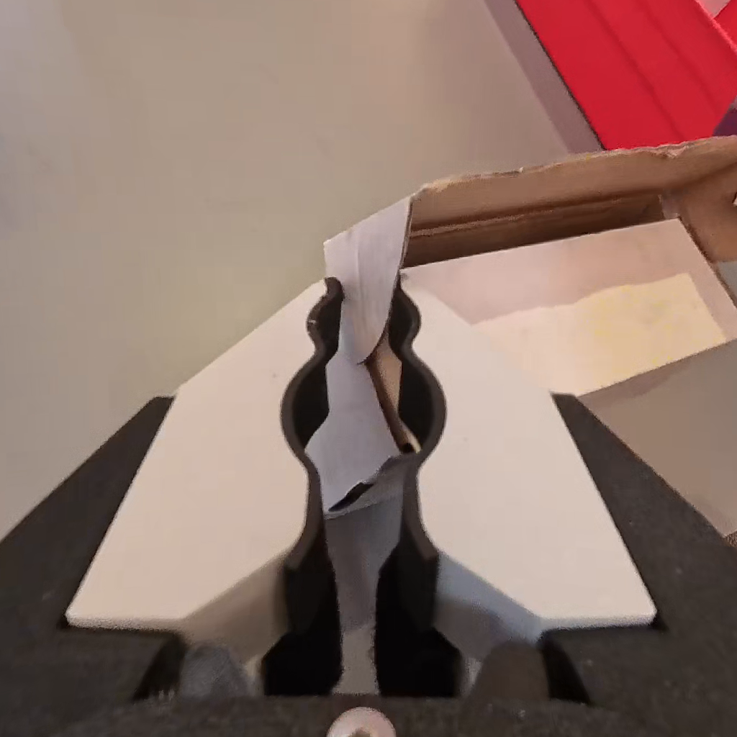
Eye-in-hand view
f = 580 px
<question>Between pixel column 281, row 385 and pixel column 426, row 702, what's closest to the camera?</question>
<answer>pixel column 426, row 702</answer>
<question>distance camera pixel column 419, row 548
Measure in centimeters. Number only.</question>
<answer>7.4</answer>
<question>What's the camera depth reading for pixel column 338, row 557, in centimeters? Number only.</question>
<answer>23.2</answer>
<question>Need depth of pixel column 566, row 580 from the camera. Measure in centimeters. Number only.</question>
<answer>6.9</answer>
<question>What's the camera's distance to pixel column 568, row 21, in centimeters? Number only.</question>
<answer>39.7</answer>
